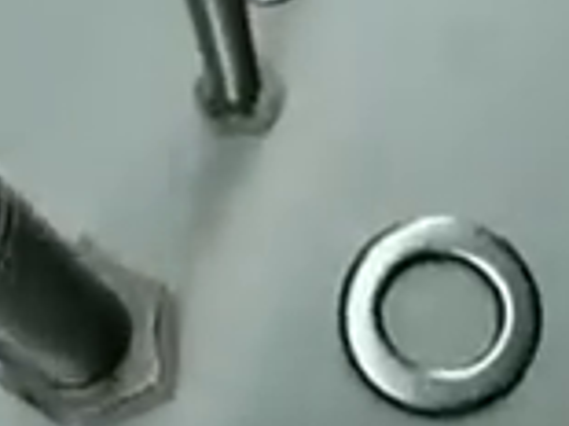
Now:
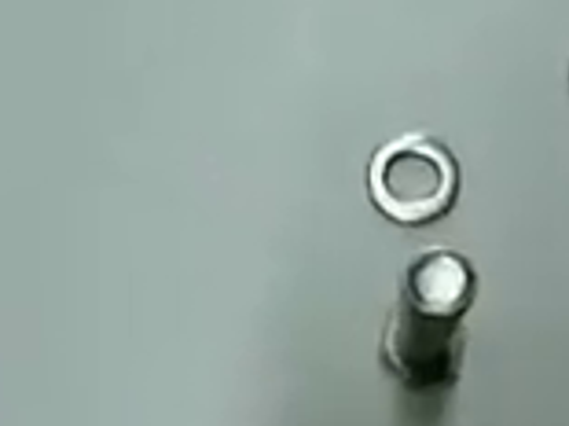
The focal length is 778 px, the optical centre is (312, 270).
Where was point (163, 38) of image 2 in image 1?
out of view
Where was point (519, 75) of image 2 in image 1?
out of view
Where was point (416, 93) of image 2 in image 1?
out of view
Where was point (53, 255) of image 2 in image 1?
out of view
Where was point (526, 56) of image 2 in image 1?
out of view
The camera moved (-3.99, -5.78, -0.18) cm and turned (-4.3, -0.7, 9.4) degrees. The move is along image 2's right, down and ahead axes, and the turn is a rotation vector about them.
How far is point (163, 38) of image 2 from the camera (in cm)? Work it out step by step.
Match in image 1: out of view, so can't triangulate
Depth by eye ≈ 17.6 cm
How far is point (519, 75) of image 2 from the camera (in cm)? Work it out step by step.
Match in image 1: out of view, so can't triangulate
Depth by eye ≈ 16.5 cm
